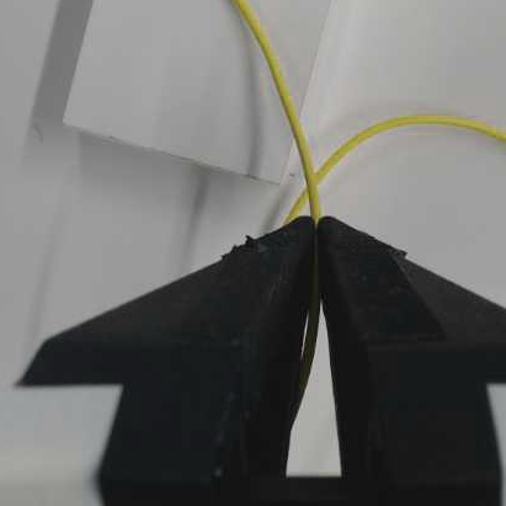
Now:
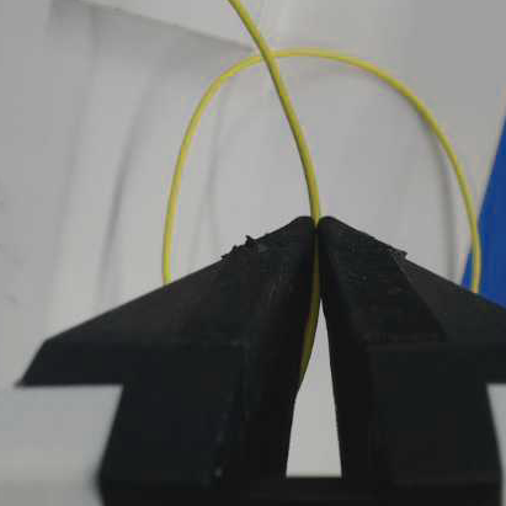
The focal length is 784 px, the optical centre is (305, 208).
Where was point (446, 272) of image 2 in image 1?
out of view
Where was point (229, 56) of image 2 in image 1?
[251, 187]
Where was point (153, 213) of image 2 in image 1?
hidden
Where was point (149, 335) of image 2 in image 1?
on the gripper
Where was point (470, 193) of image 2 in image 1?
out of view
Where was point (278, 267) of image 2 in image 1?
on the gripper
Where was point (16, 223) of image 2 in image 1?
out of view
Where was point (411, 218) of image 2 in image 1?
hidden
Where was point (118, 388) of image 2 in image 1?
on the gripper
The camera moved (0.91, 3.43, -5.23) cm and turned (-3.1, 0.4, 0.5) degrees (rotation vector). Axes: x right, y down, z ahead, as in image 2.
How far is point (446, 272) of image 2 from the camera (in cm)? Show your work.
Match in image 1: out of view, so can't triangulate
Depth by eye ~ 27.8 cm
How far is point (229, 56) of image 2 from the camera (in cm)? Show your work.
Match in image 1: (251, 187)
Lens distortion: small
Without the rotation = (251, 187) rotated by (3.1, -0.4, -0.5) degrees = (245, 145)
Shift in y = 145 - 56 = 89 px
Pixels from centre = 145 - 208 = -63 px
Depth = (focal length * move down - pixels from centre * move ahead) / shift = (784 * 3.43 - (-63) * (-5.23)) / 89 = (2689.12 - 329.49) / 89 = 2359.63 / 89 = 26.5 cm
